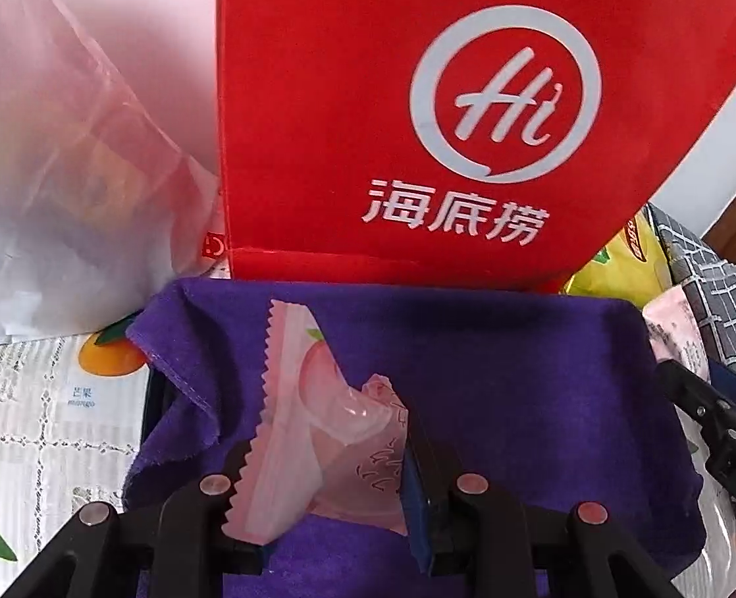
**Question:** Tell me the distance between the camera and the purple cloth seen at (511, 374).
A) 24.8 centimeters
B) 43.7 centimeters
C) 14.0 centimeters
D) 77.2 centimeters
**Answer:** A)

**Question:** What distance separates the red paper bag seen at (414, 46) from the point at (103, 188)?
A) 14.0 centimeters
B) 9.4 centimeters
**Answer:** A)

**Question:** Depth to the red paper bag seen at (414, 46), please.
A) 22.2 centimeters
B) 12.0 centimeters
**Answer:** B)

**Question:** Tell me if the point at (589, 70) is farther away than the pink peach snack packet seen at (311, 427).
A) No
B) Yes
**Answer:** B)

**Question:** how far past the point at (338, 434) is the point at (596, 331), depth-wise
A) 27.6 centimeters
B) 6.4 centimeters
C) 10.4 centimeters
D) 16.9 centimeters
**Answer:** D)

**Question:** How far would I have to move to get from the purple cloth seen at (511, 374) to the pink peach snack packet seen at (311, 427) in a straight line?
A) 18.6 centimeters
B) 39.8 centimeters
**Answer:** A)

